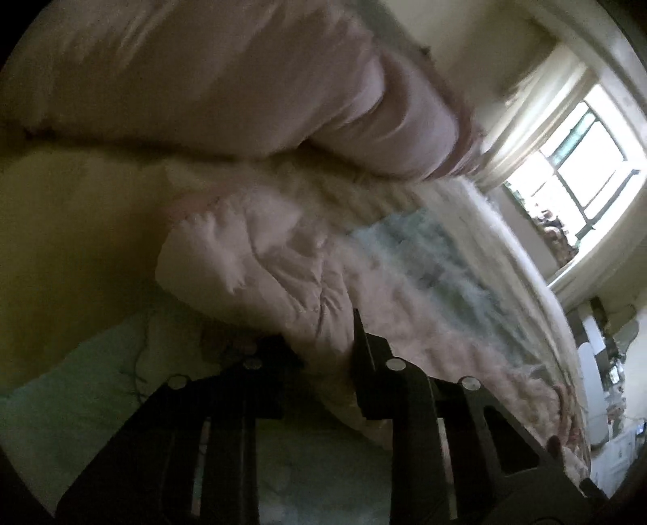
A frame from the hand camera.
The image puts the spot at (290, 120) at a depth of 8.5 inches.
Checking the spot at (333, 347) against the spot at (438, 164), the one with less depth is the spot at (333, 347).
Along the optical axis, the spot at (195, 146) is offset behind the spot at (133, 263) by 3.1 inches.
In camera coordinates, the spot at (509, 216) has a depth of 80.9 inches.
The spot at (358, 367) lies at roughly 3.3 inches from the camera.
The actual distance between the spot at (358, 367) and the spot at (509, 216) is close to 110.6 inches.
